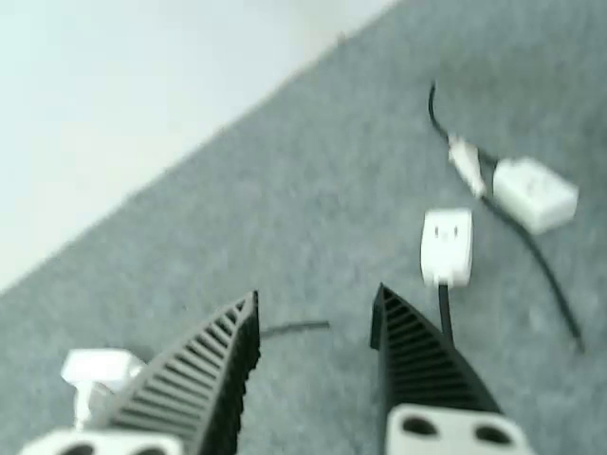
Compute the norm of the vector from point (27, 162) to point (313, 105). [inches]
11.1 in

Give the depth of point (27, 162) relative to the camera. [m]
0.387 m

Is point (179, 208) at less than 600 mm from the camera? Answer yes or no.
yes

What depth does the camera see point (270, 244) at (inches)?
14.0 in

